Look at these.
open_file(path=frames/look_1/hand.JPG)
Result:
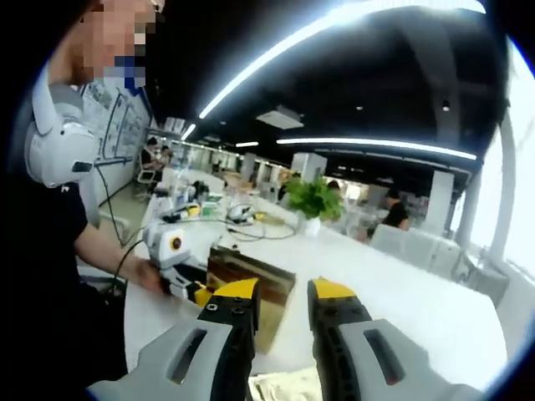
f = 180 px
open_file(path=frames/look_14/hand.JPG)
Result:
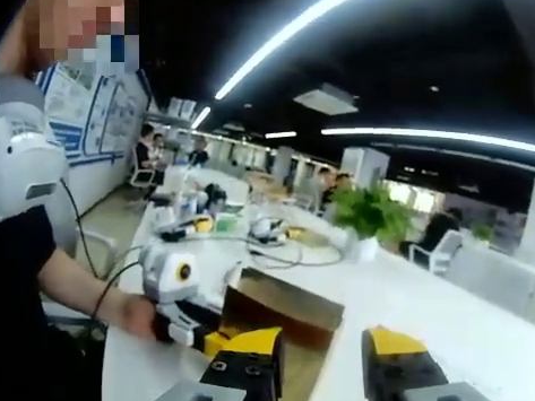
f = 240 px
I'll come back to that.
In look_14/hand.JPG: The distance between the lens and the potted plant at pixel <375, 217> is 83.5 cm.
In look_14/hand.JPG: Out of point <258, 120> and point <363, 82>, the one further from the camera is point <258, 120>.
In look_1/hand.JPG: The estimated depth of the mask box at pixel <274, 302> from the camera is 19.9 cm.
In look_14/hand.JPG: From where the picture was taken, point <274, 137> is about 550.6 cm away.
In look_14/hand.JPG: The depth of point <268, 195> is 154.7 cm.
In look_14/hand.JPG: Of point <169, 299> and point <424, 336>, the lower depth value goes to point <169, 299>.
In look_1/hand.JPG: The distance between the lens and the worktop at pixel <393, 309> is 37.4 cm.
